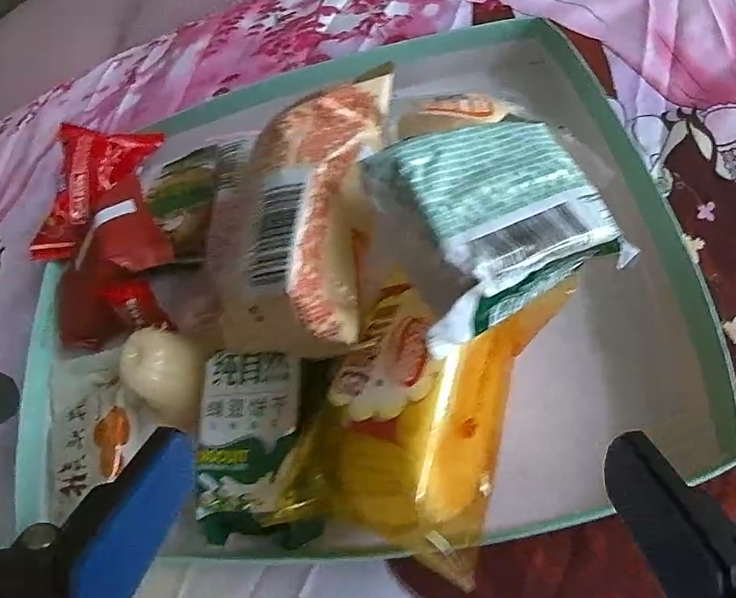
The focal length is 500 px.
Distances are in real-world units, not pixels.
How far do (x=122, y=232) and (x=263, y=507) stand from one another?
13.9 cm

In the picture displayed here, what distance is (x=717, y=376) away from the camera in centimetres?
13.0

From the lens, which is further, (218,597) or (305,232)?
(218,597)

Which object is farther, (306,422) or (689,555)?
(306,422)

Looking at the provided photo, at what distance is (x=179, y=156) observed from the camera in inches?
10.98

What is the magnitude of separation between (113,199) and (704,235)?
0.272 m

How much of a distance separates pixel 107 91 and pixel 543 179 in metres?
0.390

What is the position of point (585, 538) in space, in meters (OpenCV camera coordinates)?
(0.072, 0.082, 0.142)

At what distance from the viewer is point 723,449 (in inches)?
4.82

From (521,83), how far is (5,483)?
36.7 cm

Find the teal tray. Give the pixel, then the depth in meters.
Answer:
(695, 286), 0.143 meters

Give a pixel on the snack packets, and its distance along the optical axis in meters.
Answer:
[307, 283], 0.136 meters

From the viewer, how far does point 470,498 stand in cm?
12.7

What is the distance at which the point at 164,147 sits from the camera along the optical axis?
0.275 metres

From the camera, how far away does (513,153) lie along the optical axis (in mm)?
134

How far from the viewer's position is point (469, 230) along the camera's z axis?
0.118 metres

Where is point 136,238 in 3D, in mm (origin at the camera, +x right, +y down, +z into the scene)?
(-107, -27, 210)

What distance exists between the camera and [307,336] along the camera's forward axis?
136 mm

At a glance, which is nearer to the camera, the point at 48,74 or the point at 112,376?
the point at 112,376
